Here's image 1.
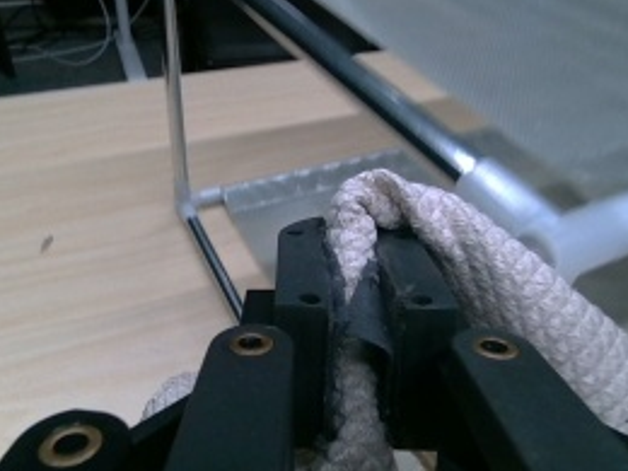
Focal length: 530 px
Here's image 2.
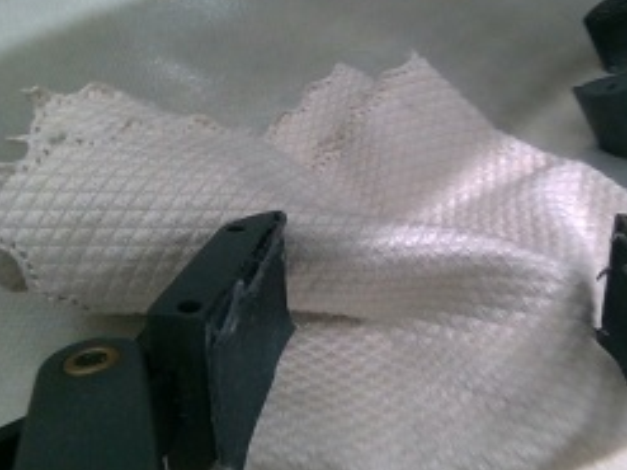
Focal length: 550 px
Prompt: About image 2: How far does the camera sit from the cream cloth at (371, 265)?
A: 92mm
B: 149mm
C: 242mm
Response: A

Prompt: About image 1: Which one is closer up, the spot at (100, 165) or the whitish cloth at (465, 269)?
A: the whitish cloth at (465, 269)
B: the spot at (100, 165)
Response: A

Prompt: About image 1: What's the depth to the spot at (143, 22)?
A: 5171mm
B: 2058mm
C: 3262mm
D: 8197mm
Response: B

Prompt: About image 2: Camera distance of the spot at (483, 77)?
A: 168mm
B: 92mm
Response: A

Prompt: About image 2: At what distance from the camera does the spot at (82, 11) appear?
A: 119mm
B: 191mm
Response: B

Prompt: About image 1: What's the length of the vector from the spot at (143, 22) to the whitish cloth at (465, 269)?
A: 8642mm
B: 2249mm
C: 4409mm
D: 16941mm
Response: B

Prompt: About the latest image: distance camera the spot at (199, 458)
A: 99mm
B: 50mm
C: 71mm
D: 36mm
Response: C

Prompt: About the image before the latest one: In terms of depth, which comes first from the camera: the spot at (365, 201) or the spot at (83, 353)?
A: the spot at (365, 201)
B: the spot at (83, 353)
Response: A

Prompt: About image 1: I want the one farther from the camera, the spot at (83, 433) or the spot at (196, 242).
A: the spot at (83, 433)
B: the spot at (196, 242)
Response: B

